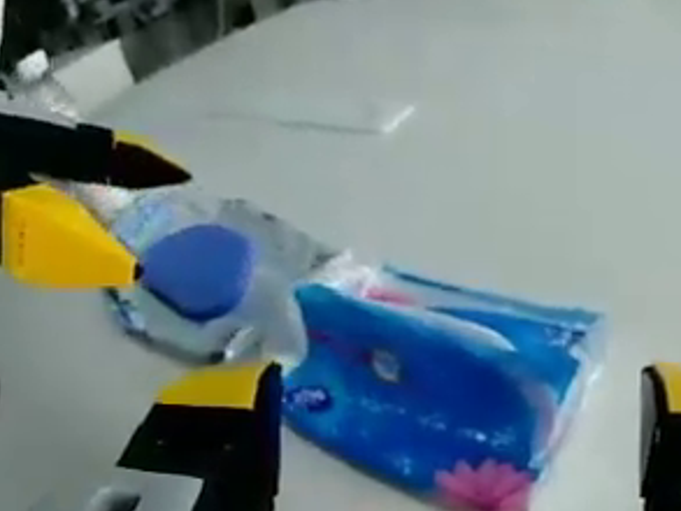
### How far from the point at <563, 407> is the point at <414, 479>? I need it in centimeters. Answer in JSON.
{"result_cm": 6.4}

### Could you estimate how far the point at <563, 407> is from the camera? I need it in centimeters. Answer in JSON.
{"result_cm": 15.7}

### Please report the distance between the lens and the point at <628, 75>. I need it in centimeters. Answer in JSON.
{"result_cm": 38.9}

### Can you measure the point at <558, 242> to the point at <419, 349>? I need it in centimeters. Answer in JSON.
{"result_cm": 11.7}

